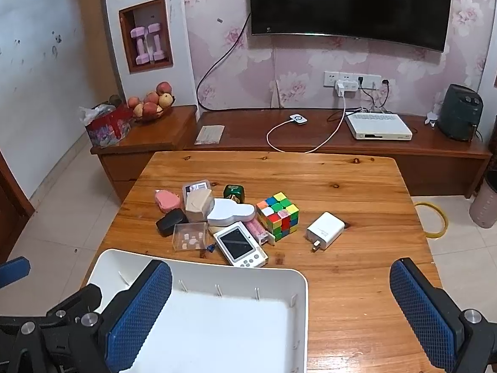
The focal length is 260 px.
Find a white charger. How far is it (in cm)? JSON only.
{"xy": [325, 227], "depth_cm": 44.5}
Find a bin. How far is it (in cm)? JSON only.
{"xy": [494, 200], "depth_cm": 109.6}
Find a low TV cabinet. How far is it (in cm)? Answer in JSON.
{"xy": [426, 149], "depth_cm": 118.9}
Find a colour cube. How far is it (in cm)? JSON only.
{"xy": [279, 216], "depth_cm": 43.0}
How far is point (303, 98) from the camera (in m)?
1.449
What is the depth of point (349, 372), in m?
0.280
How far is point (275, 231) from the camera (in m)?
0.436
